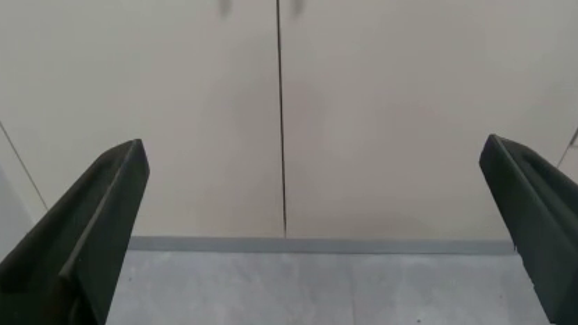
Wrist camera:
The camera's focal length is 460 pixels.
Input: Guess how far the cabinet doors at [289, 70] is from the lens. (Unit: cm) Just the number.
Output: 55.3
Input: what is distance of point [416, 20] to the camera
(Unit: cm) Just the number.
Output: 51.2
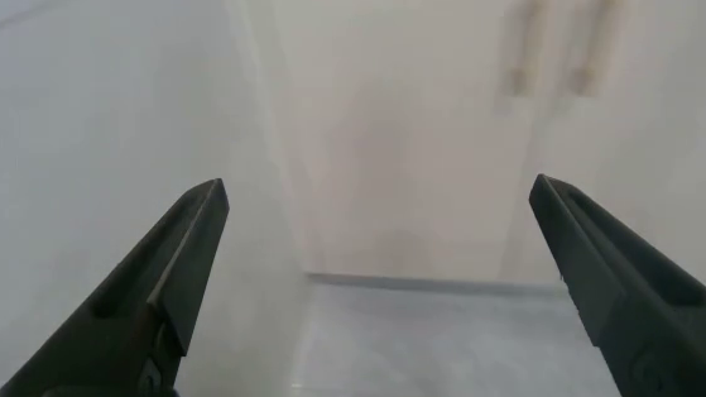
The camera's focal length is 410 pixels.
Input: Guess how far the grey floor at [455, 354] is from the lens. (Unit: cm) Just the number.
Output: 85.9
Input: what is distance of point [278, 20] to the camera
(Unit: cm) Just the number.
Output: 55.6
